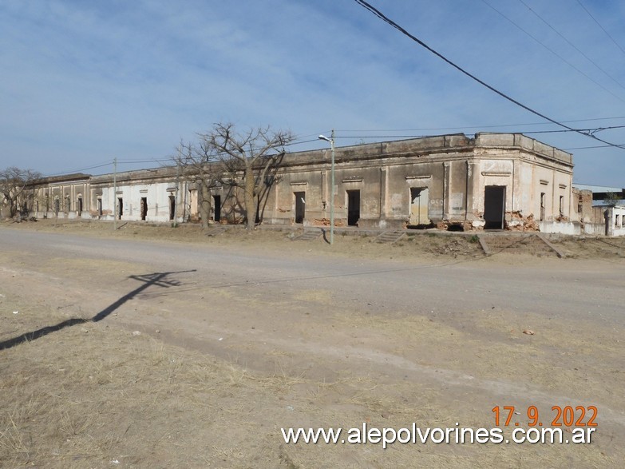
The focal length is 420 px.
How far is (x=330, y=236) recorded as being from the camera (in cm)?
2350

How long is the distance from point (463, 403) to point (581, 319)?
4347mm

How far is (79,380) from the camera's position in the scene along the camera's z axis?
4.34m

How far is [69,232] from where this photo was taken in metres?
36.4

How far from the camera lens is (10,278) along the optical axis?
1148cm

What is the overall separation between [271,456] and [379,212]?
22.8 metres

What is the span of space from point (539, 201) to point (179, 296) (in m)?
21.2

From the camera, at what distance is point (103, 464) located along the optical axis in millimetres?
2854

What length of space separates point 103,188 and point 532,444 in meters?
50.6

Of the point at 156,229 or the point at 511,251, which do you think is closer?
the point at 511,251

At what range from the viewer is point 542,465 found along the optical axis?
9.86ft

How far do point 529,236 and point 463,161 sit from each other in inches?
208

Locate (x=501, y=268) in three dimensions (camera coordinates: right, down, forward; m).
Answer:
(6.65, 1.21, 14.91)

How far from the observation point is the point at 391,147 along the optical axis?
24859 mm

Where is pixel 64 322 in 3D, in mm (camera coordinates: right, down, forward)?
(-4004, 1416, 6848)

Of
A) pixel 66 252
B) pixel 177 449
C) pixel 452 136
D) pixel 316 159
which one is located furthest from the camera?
pixel 316 159

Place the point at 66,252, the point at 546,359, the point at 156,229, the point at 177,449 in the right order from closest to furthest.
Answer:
1. the point at 177,449
2. the point at 546,359
3. the point at 66,252
4. the point at 156,229

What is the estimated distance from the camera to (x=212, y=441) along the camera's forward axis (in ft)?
10.4

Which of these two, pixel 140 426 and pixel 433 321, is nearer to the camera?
pixel 140 426

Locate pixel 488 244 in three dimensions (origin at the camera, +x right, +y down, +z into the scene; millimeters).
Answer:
(7782, 460, 18812)

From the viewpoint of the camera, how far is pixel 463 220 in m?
22.1

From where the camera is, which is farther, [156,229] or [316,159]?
[156,229]

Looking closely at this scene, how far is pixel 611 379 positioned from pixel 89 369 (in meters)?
5.66
